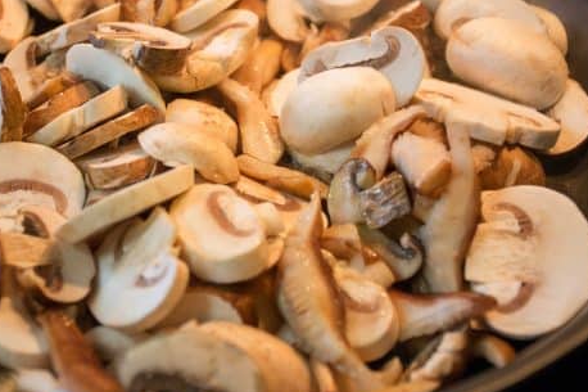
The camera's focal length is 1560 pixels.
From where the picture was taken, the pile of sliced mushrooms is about 470 millimeters away.
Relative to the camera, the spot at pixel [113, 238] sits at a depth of 462 millimeters.
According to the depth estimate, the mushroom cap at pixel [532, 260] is 465 millimeters from the camera.
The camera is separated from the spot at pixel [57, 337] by 430 millimeters.
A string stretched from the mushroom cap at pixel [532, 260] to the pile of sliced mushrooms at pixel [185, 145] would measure 109 millimeters.
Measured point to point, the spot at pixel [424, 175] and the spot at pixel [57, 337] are 118 millimeters apart.
